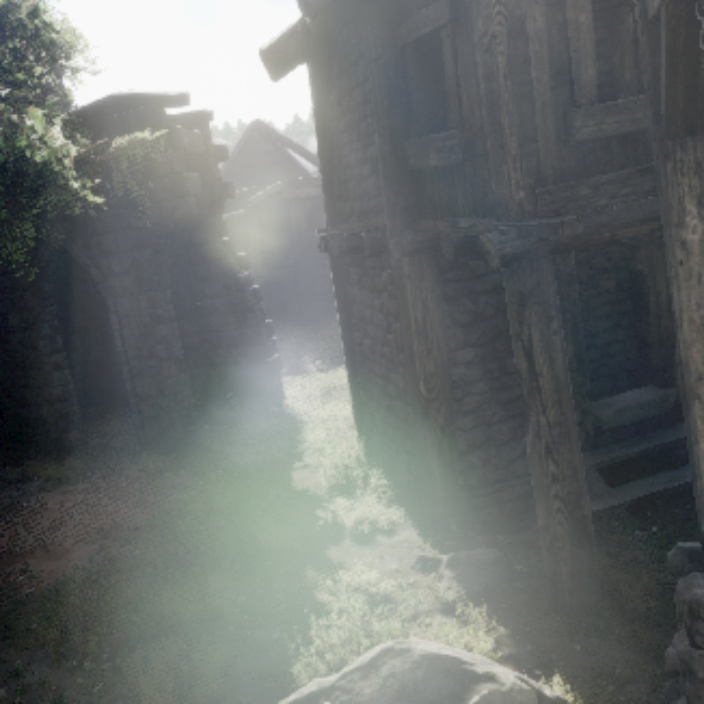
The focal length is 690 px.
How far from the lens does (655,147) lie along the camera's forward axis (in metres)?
4.12

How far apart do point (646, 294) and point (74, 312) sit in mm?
13020

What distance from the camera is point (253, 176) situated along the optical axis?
107ft

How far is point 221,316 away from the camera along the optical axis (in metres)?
15.9

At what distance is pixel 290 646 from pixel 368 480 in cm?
455

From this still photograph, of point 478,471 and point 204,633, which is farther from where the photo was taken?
point 478,471

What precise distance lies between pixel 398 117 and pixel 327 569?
16.7 feet

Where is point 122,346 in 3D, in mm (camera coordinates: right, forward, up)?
(-4526, 12990, 130)

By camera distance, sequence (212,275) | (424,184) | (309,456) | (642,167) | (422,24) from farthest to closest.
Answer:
(212,275) → (309,456) → (424,184) → (422,24) → (642,167)

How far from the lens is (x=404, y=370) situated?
29.8 feet

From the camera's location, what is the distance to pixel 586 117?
615 centimetres

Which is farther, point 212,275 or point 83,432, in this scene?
point 212,275

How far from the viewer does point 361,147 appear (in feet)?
29.9

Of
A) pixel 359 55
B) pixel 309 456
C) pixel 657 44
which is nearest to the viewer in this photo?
pixel 657 44

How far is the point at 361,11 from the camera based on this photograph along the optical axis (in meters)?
7.69

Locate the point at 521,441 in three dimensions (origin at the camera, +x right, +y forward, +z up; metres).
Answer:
(2.01, 9.01, -1.06)

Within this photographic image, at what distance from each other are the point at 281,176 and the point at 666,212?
31857 mm

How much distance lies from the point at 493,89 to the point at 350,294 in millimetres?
5028

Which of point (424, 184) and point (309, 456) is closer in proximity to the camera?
point (424, 184)

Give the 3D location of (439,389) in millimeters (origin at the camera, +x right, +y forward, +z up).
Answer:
(977, 8526, -414)

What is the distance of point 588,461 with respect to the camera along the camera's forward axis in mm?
9008

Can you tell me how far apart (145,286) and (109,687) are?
764 cm

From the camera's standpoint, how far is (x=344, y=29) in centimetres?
888
